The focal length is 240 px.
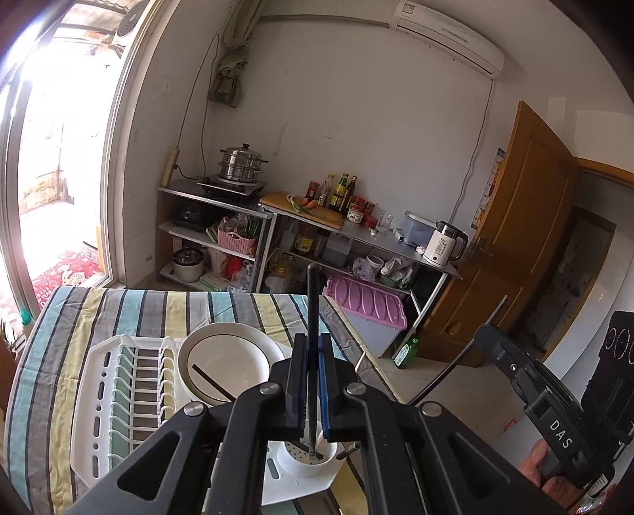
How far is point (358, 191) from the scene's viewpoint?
5.004 feet

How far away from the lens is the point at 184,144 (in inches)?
46.49

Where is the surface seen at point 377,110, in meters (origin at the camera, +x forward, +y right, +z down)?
(1.272, 0.410, -1.084)

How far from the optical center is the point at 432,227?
4.364ft

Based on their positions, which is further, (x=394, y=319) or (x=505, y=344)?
(x=394, y=319)

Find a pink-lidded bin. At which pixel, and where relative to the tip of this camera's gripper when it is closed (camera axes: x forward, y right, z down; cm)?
[364,305], offset (130.6, 30.3, 13.5)

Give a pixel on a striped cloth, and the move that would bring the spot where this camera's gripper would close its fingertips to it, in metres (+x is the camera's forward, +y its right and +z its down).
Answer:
(119,309), offset (0.248, -0.400, 0.031)

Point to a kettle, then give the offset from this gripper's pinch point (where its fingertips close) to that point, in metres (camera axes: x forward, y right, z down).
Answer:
(441, 241), offset (1.049, 0.688, -0.227)

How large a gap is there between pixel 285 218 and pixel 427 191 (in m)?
0.978

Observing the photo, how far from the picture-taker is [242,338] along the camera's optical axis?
35.5 centimetres

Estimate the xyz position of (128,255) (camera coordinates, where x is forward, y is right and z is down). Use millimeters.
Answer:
(1108, -1071, -126)

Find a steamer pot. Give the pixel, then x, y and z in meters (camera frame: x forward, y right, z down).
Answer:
(242, 164), at (1.229, -0.405, -0.634)

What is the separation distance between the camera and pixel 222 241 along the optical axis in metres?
1.296

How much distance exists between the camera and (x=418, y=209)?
1.526m

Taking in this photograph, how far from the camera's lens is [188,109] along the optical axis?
3.398ft

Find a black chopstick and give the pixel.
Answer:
[312, 293]

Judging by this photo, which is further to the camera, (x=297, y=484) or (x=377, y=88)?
(x=377, y=88)

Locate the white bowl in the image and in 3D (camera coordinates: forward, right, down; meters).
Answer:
(237, 337), at (0.352, -0.117, 0.092)

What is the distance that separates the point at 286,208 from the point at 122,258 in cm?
98.8

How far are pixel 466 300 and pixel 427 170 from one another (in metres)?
0.917

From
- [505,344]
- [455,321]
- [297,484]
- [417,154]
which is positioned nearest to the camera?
[505,344]

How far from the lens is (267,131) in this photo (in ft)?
4.613

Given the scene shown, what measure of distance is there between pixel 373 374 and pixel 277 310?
10.18 inches
